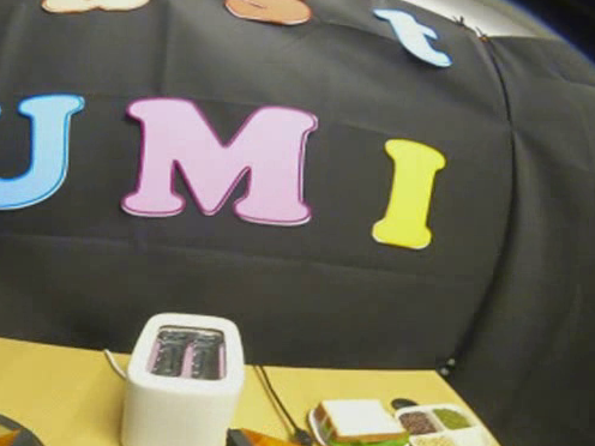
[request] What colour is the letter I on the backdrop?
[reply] Yellow
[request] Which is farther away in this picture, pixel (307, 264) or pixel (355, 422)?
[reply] pixel (307, 264)
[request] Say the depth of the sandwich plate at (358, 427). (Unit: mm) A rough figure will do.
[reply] 405
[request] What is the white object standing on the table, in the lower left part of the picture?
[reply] A toaster
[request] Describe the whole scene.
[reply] A light wooden table stands in front of a black cloth backdrop decorated with large colourful cut-out letters. On the table are a white two-slot toaster, a sandwich, and a white divided dish holding different fillings or seasonings. A dark cable runs across the table between the toaster and the sandwich.
